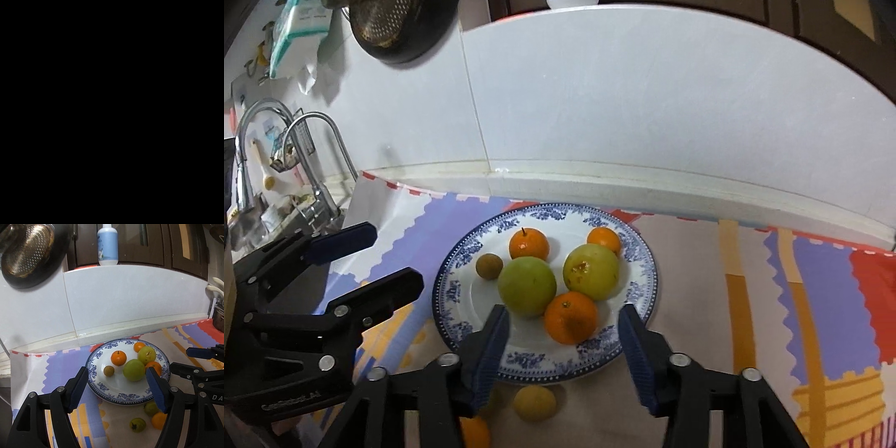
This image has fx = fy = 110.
- Report the depth value at the green apple at (134, 370). Round it.
- It's roughly 0.21m from the lens.
- Quick check: how far is the patterned mat at (58, 372) from the green apple at (134, 370)? Round it.
- About 0.21m.
- what is distance of the patterned mat at (58, 372) to the camera
Round it.
- The patterned mat at (58, 372) sits about 0.26m away.
- i need the depth for the blue-and-white plate at (101, 387)
Round it.
- Close to 0.21m.
- What is the distance between the camera and the small brown fruit at (108, 371)? Round it.
- It's 0.24m away.
- Given 0.1m, is the yellow-green apple at (147, 355) nearer the camera than that?
- No
- How far is it from the blue-and-white plate at (101, 387) over to the surface at (79, 320)? Round it.
- Best guess: 0.20m.
